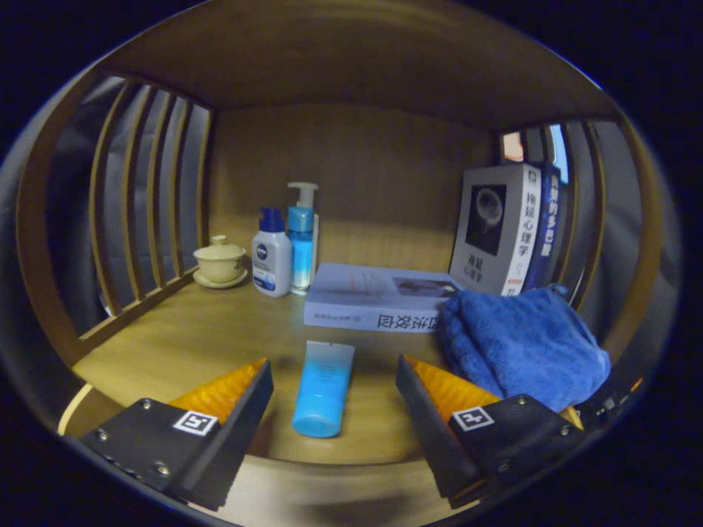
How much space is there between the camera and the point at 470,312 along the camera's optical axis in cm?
19.9

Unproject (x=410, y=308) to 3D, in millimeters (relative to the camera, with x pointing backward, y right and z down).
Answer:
(-265, 68, 59)

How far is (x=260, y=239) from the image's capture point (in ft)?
1.013

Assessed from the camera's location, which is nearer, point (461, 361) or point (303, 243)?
point (461, 361)

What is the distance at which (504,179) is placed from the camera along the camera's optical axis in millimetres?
250

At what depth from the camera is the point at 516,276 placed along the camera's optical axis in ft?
0.814

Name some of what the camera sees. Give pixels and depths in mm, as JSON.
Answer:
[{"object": "countertop", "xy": [214, 337], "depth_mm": 215}, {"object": "blue tube", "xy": [324, 388], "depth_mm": 139}]

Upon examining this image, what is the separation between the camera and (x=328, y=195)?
0.387 meters

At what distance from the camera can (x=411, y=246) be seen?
1.370ft

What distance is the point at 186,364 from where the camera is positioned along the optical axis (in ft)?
0.536

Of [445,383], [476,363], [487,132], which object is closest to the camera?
[445,383]

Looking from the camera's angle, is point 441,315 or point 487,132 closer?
point 441,315

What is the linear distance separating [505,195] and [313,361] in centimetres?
30.9

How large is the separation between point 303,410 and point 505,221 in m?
0.314

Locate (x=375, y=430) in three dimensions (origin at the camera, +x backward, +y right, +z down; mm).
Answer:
(-130, 20, 136)

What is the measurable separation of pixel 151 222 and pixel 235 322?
19.0 centimetres

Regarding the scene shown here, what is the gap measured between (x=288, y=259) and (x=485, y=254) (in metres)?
0.279

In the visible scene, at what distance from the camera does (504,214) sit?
0.259 m
